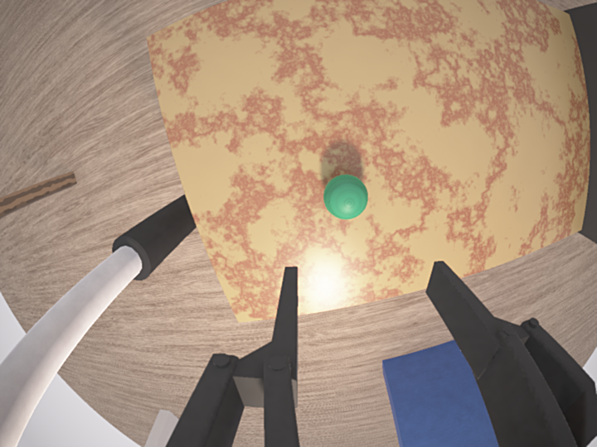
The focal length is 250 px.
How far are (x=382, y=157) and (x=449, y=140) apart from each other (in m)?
0.108

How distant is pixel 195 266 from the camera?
1.199 metres

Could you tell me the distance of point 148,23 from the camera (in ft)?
2.493

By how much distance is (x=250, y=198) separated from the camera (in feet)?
1.136

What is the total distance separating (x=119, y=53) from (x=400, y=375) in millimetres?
2340

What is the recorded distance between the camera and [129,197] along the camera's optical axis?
42.34 inches

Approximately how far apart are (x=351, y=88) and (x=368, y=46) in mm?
65

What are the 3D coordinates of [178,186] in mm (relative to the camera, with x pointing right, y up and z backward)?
(-542, 167, -1050)

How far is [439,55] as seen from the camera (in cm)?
25.8

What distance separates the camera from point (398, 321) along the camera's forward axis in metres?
1.290

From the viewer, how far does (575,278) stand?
46.74 inches

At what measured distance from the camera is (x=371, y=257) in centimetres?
37.4

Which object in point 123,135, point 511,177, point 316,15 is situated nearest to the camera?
point 316,15

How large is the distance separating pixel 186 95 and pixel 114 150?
1043 millimetres

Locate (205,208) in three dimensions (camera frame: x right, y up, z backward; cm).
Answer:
(-13.7, 2.3, -35.4)

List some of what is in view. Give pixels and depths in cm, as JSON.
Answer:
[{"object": "ball", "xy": [346, 197], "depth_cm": 28.4}]

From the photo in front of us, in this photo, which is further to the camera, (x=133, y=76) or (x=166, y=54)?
(x=133, y=76)

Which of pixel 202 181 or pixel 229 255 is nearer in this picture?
pixel 202 181
